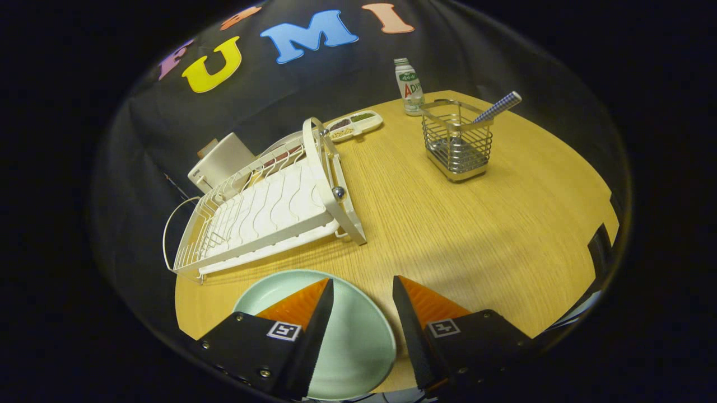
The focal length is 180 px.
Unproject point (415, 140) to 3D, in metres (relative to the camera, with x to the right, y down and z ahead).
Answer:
(0.106, -0.159, 0.338)

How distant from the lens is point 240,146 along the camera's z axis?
0.459m

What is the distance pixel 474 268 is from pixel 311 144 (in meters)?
0.209

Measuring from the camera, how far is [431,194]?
0.757ft

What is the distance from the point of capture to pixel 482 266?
0.467 feet

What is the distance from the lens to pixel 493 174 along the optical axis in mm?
216

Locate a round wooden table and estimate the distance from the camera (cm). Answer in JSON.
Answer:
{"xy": [448, 224], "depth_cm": 19.1}

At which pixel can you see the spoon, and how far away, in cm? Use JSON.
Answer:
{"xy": [496, 108], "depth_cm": 11.8}

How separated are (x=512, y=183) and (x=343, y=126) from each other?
1.371ft

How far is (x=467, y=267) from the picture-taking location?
5.82 inches

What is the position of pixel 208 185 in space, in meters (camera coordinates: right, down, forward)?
(-0.414, -0.072, 0.355)

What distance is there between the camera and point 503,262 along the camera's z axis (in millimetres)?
135

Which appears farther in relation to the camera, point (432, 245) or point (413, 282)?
point (432, 245)

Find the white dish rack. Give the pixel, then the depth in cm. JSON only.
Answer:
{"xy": [263, 215], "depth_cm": 31.2}

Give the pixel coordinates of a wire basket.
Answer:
(456, 146)

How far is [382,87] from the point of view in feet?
2.040

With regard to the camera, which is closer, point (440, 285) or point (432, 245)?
point (440, 285)

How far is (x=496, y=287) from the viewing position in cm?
12.0

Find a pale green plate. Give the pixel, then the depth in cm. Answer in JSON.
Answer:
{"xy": [353, 341], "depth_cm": 12.5}

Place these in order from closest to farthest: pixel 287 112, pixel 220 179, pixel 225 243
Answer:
pixel 225 243 < pixel 220 179 < pixel 287 112

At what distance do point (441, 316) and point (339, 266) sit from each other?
5.45 inches

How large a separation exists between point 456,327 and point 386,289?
0.106 metres

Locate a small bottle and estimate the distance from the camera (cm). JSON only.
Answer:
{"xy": [410, 88], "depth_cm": 33.7}
